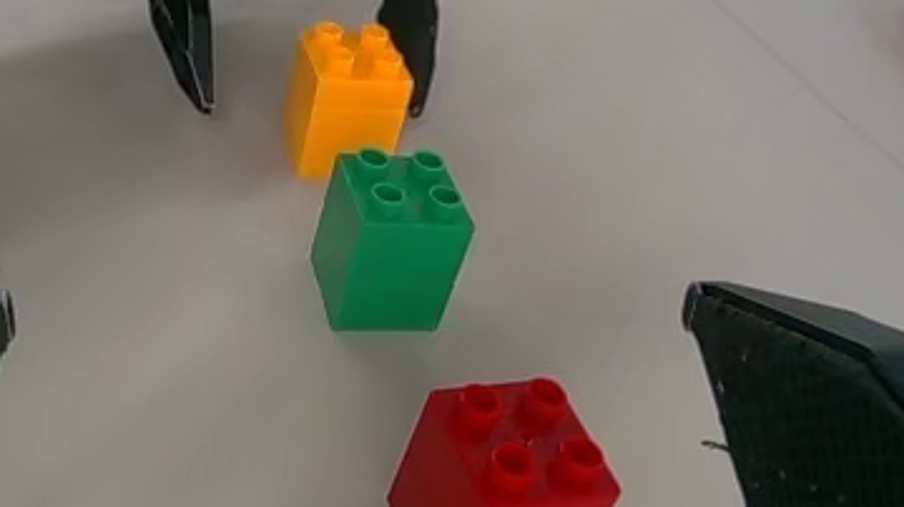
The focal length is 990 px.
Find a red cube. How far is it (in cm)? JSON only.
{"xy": [505, 490], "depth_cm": 18.9}
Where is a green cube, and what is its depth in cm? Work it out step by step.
Position in the image: (392, 227)
Edge pixels: (392, 156), (392, 330)
Size in the image = 330 - 156 = 174 px
Physical size ≈ 4.8 cm
Distance = focal length × physical size / size in the image = 990 × 4.8 / 174 = 27.3 cm
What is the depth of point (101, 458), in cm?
22.2
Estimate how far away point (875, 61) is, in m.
0.495
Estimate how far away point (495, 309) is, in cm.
28.9
